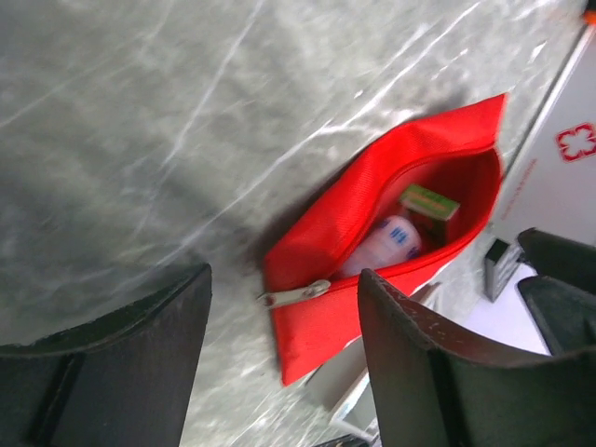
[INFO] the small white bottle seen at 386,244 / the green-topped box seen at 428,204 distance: 44 millimetres
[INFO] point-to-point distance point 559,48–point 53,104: 411 millimetres
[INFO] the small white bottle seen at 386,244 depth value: 216 millimetres
